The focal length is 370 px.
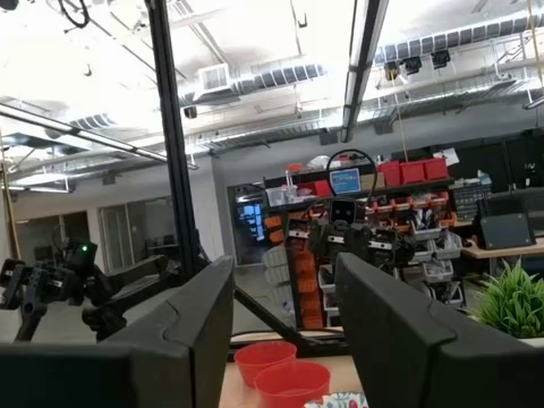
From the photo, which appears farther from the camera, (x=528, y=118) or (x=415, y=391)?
(x=528, y=118)

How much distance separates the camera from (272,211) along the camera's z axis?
3.030m

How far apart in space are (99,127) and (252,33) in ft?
6.620

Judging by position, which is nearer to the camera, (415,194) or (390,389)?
(390,389)

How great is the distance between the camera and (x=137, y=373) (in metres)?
0.036

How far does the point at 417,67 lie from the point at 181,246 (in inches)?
145.82

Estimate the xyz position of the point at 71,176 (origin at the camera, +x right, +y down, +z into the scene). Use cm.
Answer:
(-250.9, -34.9, 441.7)

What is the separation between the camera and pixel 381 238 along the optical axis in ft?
2.040

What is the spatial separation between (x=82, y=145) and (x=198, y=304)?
4.892 metres

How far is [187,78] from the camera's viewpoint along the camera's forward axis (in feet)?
11.877

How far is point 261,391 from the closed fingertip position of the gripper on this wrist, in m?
0.498

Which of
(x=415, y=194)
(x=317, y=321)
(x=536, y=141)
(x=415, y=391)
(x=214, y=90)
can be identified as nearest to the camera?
(x=415, y=391)

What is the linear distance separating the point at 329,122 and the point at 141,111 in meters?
2.176

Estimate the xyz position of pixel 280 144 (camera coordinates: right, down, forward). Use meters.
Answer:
(0.097, -0.747, 4.638)

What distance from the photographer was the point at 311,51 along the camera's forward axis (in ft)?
11.735

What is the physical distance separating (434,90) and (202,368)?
179.60 inches

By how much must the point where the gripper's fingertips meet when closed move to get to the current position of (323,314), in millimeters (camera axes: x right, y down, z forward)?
(386, 826, 2721)

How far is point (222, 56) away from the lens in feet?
11.204

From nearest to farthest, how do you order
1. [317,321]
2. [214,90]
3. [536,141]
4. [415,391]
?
[415,391] < [317,321] < [214,90] < [536,141]

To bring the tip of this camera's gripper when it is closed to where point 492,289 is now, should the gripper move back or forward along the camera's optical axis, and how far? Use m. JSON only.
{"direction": "forward", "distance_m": 0.475}

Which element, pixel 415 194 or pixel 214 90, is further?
pixel 214 90

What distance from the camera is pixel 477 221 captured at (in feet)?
7.351

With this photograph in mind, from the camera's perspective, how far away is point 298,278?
295.3cm

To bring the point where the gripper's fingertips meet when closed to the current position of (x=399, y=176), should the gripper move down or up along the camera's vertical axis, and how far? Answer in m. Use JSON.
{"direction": "up", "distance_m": 0.192}

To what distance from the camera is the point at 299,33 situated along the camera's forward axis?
3279mm

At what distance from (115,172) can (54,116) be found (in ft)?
3.385

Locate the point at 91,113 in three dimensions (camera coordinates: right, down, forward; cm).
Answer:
(-195.3, -97.3, 382.2)
